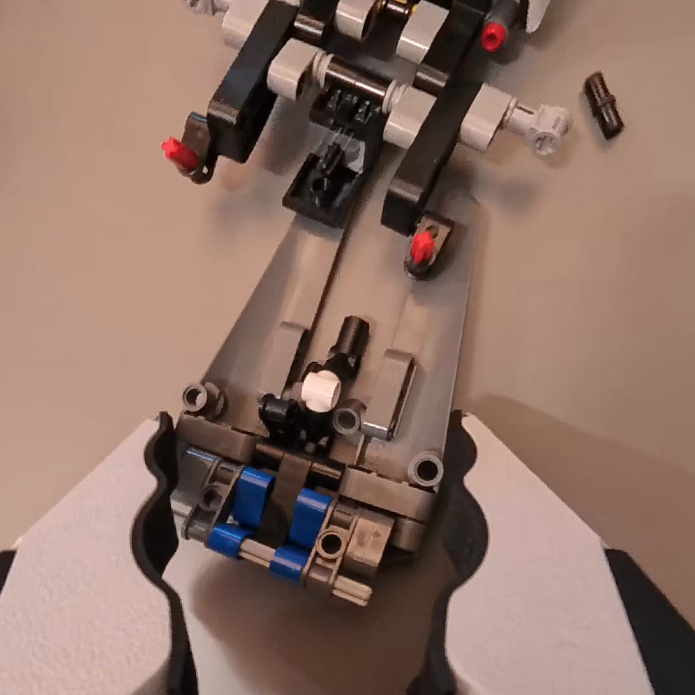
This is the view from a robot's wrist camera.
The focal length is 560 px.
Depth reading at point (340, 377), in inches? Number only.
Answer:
5.9
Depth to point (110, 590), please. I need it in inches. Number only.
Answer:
2.9
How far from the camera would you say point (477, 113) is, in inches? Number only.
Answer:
5.9
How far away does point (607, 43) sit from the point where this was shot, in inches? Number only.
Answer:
7.1
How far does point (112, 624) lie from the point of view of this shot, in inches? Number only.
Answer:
2.7
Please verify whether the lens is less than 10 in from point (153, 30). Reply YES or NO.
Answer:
YES
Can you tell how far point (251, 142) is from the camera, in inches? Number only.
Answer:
6.3
